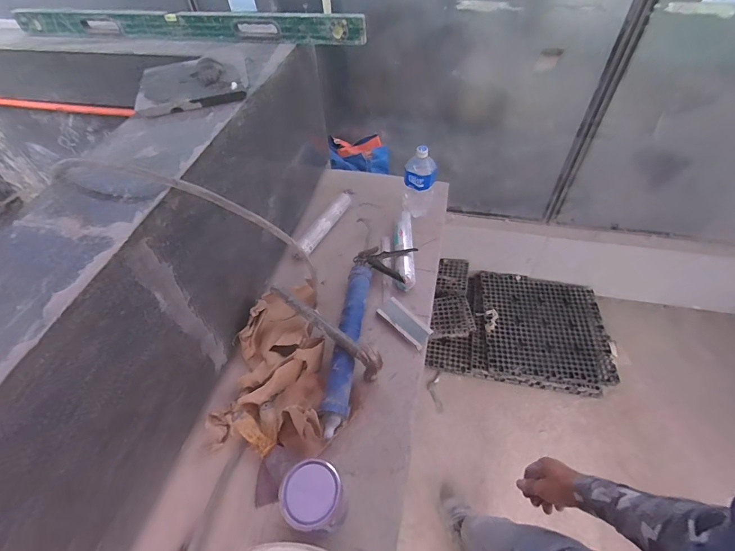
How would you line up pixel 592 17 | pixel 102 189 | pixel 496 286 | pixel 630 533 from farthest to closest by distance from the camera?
pixel 496 286 > pixel 592 17 > pixel 102 189 > pixel 630 533

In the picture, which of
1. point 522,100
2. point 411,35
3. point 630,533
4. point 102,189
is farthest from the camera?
point 522,100

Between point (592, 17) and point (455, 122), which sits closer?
point (592, 17)

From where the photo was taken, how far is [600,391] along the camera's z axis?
1.538 m

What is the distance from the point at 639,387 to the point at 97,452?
1.930m

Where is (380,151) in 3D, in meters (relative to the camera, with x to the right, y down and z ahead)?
(0.052, -0.498, 1.481)

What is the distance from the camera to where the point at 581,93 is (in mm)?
1199

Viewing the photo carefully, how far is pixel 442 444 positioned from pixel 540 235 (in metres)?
1.019

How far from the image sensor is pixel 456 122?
1438 millimetres

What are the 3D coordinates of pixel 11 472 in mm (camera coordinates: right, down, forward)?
(-401, 222, 416)

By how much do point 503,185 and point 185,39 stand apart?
4.058 ft

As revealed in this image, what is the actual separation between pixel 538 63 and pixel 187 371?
136.0cm

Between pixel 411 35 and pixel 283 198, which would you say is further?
pixel 411 35

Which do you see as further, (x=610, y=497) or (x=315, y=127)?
(x=315, y=127)

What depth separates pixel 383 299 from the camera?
956 mm

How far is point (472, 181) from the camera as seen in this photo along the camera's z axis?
5.212 ft

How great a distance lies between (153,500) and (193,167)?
2.003 feet

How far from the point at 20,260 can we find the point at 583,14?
1.410 meters

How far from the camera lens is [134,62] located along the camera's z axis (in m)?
0.968

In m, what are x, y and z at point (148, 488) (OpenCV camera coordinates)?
(-0.398, 0.388, 0.670)

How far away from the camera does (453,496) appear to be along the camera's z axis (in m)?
1.369

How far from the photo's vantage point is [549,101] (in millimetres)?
1276

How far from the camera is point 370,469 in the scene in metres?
0.708
